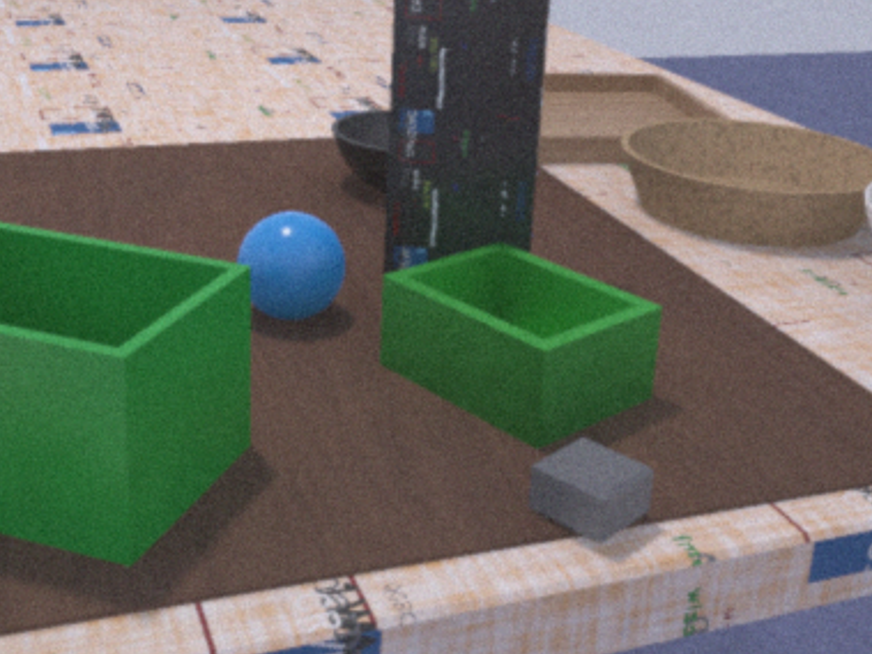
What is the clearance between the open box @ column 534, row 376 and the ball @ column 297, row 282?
35 mm.

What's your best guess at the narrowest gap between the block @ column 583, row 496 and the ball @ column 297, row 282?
137 mm.

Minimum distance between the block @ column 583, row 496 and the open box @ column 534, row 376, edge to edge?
22 mm.

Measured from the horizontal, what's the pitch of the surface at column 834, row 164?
67°.

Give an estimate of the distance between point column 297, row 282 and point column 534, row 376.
115 mm.

